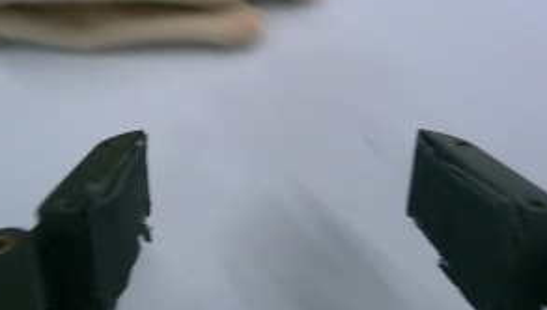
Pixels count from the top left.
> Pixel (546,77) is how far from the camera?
171 mm
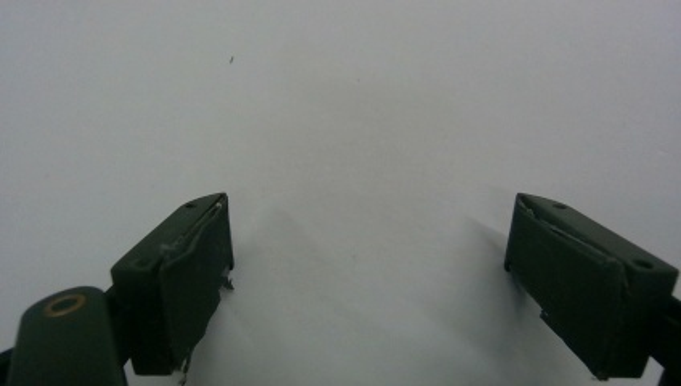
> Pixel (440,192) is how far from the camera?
113 mm
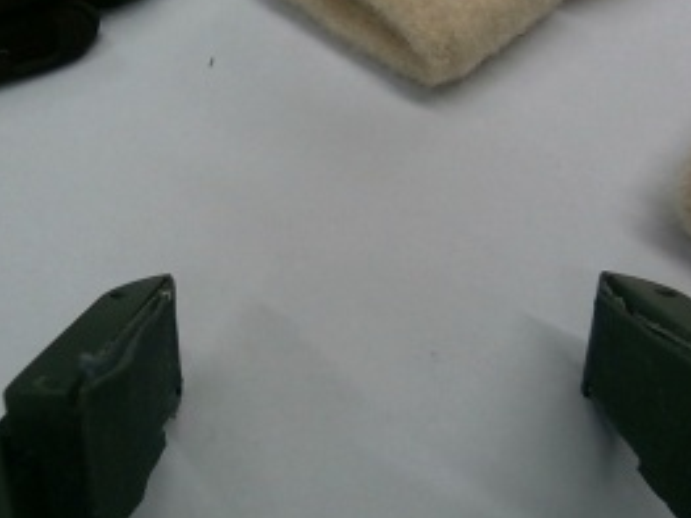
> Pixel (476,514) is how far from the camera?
92 mm
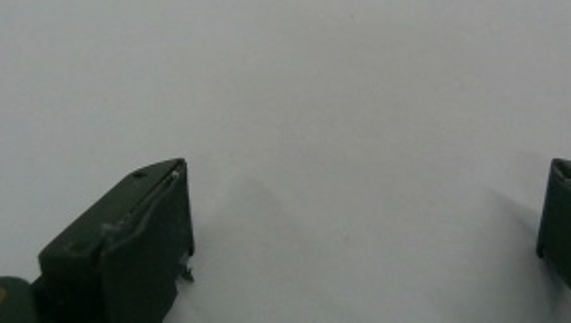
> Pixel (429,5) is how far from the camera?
136 mm
